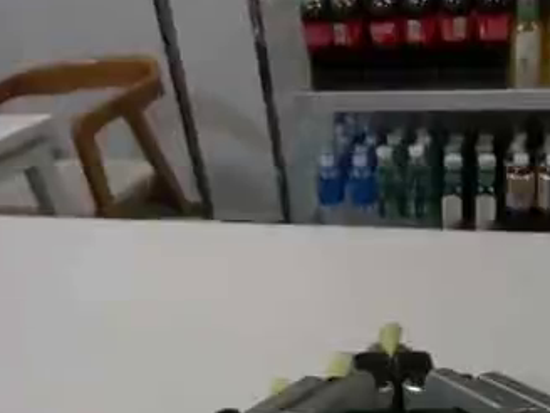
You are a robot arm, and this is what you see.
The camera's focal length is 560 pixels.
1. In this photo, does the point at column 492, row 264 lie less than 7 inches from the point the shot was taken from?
no
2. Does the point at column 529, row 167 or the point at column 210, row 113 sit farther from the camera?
point at column 210, row 113
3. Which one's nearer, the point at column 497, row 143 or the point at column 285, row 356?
point at column 285, row 356
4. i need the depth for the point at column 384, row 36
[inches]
44.8
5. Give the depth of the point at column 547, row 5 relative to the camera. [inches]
40.1
